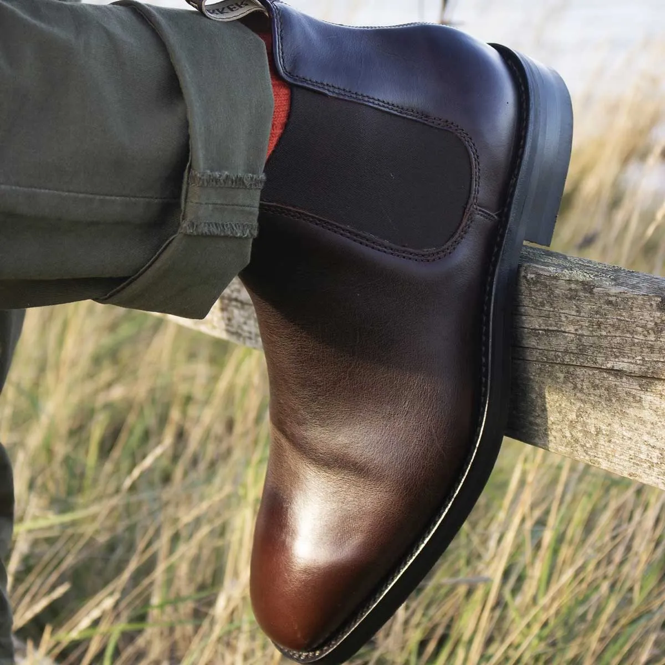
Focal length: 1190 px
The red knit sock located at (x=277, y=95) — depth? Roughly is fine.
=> 52 centimeters
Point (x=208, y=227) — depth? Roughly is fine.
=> 48 centimeters
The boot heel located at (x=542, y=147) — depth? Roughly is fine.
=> 55 centimeters
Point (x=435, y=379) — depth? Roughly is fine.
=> 54 centimeters
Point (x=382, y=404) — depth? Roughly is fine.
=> 54 centimeters
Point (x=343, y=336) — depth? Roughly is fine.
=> 54 centimeters
